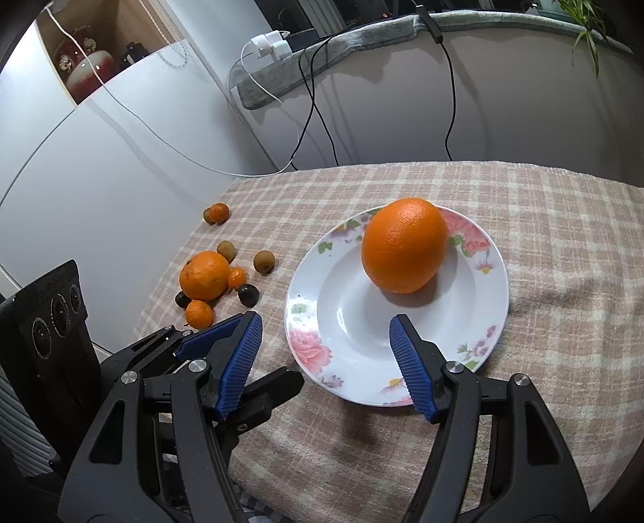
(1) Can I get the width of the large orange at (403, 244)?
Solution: 6.1 centimetres
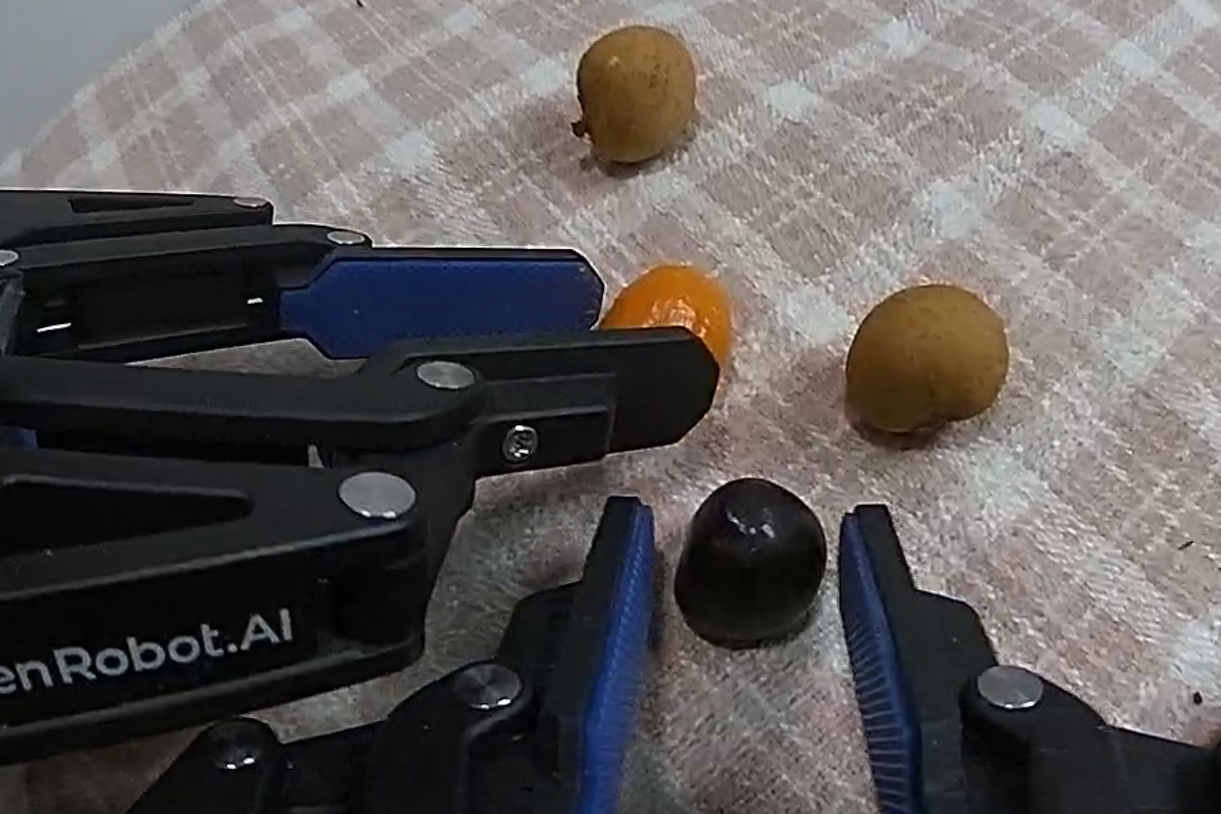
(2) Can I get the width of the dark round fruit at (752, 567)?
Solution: 2.1 centimetres
